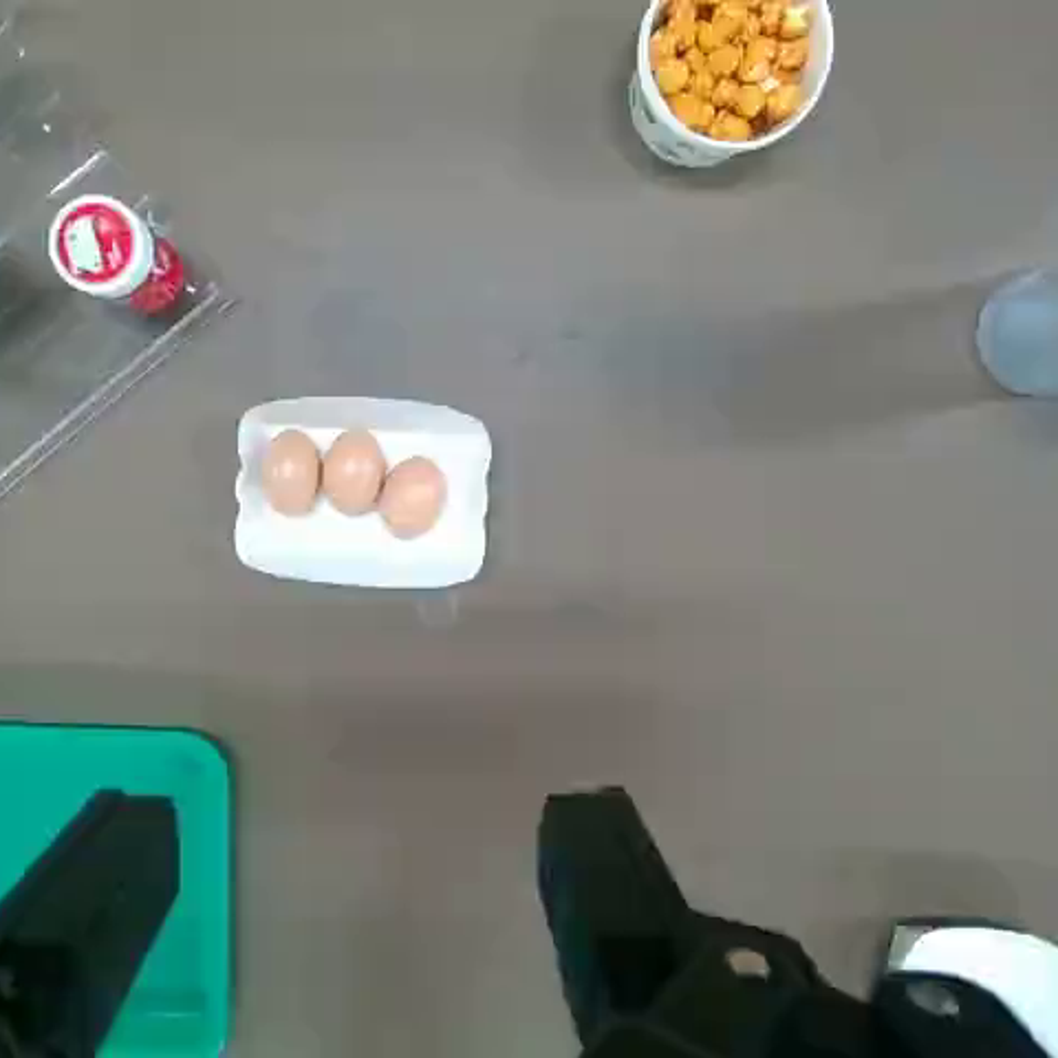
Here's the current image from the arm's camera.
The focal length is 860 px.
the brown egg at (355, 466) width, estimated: 4.0 cm
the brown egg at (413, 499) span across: 5.0 cm
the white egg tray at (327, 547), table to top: 1.6 cm
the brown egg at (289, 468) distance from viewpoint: 57.0 cm
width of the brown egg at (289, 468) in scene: 3.9 cm
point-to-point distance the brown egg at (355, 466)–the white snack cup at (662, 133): 28.9 cm
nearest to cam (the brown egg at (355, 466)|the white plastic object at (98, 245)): The white plastic object
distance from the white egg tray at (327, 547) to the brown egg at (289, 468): 6.8 cm
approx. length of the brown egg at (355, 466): 5.7 cm
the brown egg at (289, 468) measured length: 5.6 cm
